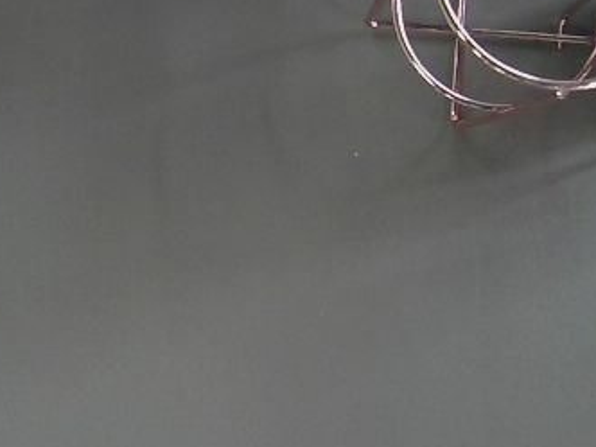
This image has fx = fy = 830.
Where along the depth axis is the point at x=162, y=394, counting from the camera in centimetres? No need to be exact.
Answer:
About 38 cm.
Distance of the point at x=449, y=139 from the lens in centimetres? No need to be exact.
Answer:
Around 39 cm.
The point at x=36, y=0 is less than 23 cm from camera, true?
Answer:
Nope
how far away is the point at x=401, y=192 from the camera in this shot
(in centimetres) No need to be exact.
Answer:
I'd estimate 39 cm.
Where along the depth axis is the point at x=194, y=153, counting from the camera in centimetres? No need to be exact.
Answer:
It's 38 cm away.
